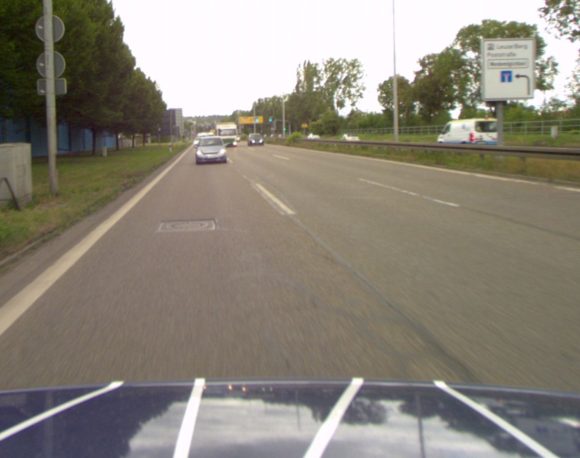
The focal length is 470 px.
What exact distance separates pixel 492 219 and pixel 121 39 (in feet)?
82.8

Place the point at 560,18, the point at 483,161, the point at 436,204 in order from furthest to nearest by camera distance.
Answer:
the point at 560,18
the point at 483,161
the point at 436,204

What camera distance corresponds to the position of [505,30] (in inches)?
2099

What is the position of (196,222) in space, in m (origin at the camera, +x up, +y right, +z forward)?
(0.13, -1.97, 9.42)

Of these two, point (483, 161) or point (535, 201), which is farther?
point (483, 161)

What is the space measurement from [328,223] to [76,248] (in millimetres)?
4661

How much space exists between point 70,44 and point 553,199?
15664 millimetres

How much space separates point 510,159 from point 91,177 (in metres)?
15.0

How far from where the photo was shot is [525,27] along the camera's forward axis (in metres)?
51.6

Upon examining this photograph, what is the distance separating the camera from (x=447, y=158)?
61.5 ft

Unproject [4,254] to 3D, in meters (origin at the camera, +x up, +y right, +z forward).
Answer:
(-0.40, -4.10, 6.18)

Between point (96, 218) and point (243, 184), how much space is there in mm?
6952

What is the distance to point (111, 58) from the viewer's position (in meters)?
24.9

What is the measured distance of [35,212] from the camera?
10248mm

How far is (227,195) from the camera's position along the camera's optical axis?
44.2 feet

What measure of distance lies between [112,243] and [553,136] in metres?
46.6

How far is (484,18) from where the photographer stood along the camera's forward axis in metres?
55.0

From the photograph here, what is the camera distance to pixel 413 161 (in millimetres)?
21343

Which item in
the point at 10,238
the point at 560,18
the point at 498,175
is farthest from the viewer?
the point at 560,18

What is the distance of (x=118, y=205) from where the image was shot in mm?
11798

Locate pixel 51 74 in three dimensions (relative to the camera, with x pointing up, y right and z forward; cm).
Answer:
(402, -636, 1096)

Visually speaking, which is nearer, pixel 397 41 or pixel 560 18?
pixel 397 41

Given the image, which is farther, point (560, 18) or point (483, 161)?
point (560, 18)
